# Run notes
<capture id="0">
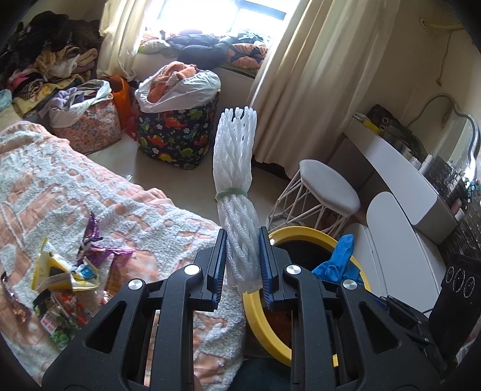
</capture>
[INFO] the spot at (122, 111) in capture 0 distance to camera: 1117 millimeters
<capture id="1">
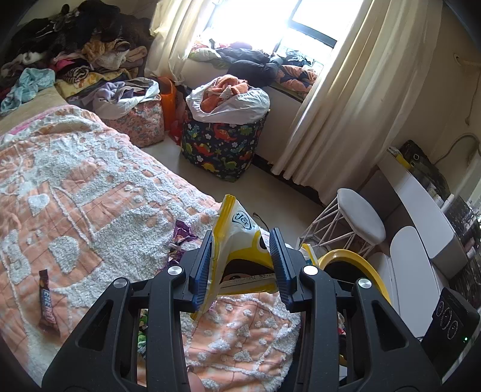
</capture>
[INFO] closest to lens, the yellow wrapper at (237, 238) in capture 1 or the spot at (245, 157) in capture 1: the yellow wrapper at (237, 238) in capture 1
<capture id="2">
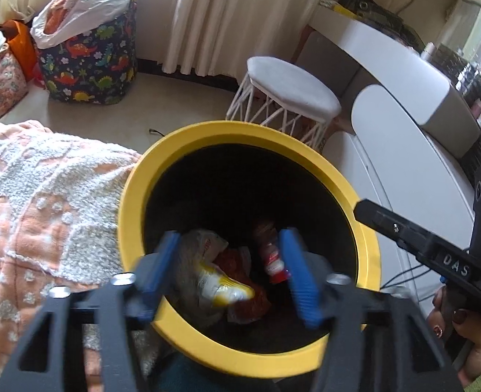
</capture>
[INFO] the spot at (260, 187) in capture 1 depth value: 1352 millimeters
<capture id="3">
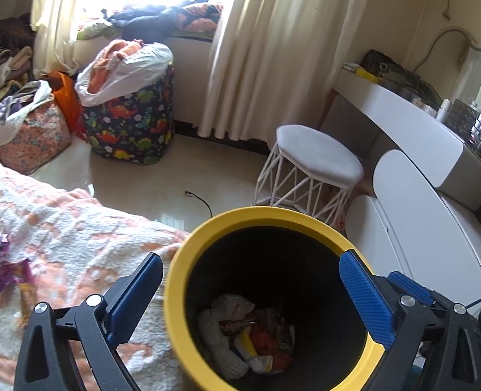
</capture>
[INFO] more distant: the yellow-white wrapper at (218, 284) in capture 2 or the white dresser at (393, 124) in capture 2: the white dresser
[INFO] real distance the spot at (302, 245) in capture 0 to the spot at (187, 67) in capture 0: 1054 millimeters
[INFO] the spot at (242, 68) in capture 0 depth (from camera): 1075 millimeters
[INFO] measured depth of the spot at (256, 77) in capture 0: 983 millimeters
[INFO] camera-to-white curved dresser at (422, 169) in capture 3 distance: 417 millimeters
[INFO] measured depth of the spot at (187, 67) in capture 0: 854 millimeters
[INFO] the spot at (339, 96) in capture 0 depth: 908 millimeters
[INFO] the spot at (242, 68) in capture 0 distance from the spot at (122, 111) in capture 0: 945 millimeters
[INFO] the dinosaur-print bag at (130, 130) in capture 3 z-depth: 906 millimeters
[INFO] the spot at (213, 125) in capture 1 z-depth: 986 millimeters
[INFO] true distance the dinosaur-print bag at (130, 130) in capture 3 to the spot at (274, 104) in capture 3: 776 millimeters
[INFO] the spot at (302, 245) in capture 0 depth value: 347 millimeters
